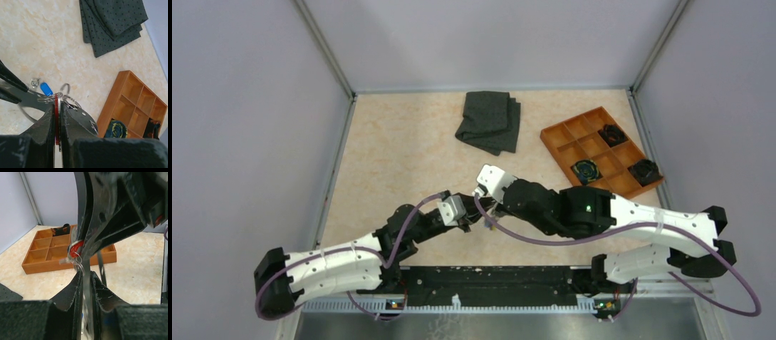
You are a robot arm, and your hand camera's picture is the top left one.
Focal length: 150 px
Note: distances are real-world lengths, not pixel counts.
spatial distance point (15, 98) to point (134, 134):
52.6 centimetres
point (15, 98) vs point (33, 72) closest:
point (15, 98)
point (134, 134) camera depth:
55.8 centimetres
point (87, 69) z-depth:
49.5 centimetres
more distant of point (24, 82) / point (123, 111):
point (123, 111)
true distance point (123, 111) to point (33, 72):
35.3 centimetres
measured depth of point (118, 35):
54.7 centimetres
